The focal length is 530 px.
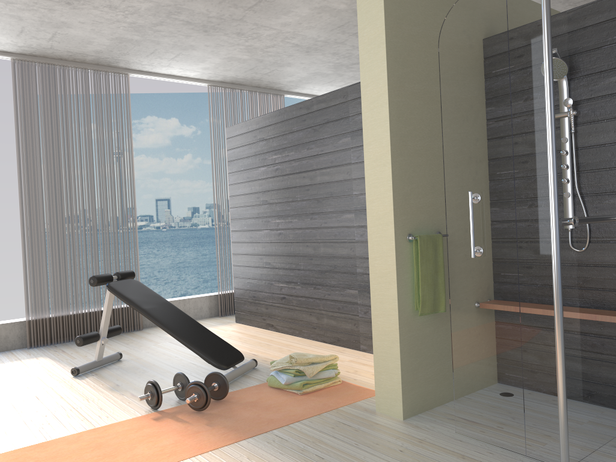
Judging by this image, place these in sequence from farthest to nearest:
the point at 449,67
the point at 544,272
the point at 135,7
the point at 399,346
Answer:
the point at 135,7, the point at 399,346, the point at 449,67, the point at 544,272

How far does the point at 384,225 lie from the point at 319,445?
1.14 m

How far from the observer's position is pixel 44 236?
513 cm

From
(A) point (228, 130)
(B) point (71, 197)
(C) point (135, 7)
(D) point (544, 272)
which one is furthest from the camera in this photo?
(A) point (228, 130)

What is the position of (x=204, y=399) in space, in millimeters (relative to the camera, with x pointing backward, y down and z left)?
(-3024, 956, 585)

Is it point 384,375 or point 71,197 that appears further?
point 71,197

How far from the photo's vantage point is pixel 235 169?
5.72 metres

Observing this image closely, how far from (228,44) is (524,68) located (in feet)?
11.2

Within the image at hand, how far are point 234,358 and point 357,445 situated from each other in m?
1.48

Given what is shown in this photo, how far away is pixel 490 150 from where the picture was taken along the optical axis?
235 cm

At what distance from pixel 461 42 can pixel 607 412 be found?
1789mm

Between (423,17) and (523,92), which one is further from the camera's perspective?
(423,17)

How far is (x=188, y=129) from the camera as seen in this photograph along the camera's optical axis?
3433cm

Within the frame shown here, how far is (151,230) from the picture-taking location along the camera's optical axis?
34.1 metres

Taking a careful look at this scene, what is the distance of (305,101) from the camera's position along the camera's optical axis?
4722 mm

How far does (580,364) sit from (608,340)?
277 mm

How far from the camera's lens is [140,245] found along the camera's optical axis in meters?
34.0

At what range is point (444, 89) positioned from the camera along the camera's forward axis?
99.3 inches

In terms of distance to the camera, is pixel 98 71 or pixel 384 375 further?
pixel 98 71

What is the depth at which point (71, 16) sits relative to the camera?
165 inches

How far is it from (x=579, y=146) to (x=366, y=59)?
118 cm

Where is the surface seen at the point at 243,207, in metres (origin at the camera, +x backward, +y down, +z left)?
(-5.63, -0.25, 0.68)

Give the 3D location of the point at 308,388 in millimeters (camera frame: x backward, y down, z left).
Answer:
(-3289, 974, -2)
